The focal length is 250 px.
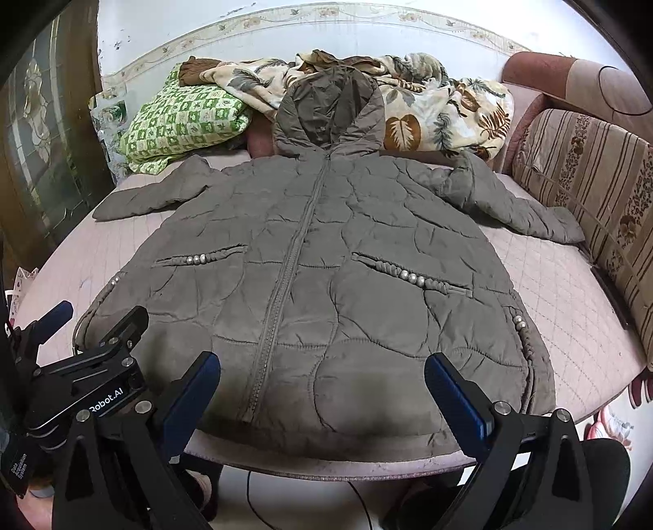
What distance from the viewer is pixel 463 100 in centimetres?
57.8

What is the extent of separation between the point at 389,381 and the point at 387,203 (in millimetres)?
287

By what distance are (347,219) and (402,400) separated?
24.9cm

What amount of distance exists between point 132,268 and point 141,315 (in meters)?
0.202

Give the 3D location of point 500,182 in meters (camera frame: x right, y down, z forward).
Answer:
(0.378, -0.210, 0.404)

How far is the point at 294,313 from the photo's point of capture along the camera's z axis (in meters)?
0.218

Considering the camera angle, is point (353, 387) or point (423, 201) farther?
point (423, 201)

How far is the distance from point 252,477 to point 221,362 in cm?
46.1

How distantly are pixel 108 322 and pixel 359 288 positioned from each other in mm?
278

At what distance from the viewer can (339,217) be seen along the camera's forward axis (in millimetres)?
344

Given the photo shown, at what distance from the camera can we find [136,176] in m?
0.657

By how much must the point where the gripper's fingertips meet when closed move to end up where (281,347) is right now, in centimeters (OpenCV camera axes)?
(-3.4, 1.8, 6.6)

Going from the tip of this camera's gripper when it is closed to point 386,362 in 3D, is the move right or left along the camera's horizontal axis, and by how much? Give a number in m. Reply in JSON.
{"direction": "right", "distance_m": 0.048}

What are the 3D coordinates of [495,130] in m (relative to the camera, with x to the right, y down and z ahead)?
(0.531, -0.462, 0.526)

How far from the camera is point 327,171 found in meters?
0.492

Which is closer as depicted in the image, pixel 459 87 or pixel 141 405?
pixel 141 405

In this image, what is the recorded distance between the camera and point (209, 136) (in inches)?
23.24

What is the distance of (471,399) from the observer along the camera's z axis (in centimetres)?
7.0

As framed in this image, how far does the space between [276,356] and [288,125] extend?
561 mm

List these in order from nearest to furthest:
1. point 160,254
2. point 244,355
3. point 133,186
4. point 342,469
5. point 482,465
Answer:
point 482,465 < point 342,469 < point 244,355 < point 160,254 < point 133,186

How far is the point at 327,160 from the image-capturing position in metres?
0.542

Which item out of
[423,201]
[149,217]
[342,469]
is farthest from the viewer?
[149,217]

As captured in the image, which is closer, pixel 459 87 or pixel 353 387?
pixel 353 387

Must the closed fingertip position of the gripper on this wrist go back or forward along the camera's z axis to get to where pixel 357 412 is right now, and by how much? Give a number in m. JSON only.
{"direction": "forward", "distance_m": 0.028}

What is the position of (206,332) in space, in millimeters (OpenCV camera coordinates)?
(-103, 46, 204)

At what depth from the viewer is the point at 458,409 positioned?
73mm

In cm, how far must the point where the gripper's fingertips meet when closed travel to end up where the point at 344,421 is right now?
6.7
